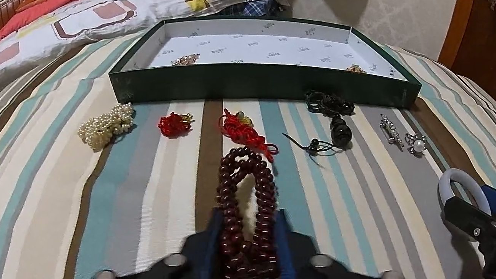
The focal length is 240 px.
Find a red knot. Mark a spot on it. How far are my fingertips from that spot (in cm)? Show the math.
Where the fingertips would meet: at (249, 219), depth ≈ 13.1 cm
Red knot: at (172, 124), depth ≈ 17.4 cm
Forward = object depth − fingertip depth = 17.4 − 13.1 = 4.3 cm
Right of the fingertips ≈ -5.9 cm
Down from the fingertips ≈ -6.1 cm
Distance = √(forward² + right² + down²) = √(4.3² + (-5.9)² + (-6.1)²) = 9.5 cm
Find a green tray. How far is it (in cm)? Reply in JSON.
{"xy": [261, 86], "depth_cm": 20.9}
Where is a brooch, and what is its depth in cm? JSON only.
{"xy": [391, 134], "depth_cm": 19.2}
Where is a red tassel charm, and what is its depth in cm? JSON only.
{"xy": [246, 134], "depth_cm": 16.9}
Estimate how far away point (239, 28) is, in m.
0.353
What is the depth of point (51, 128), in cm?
18.2
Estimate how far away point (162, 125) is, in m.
0.174
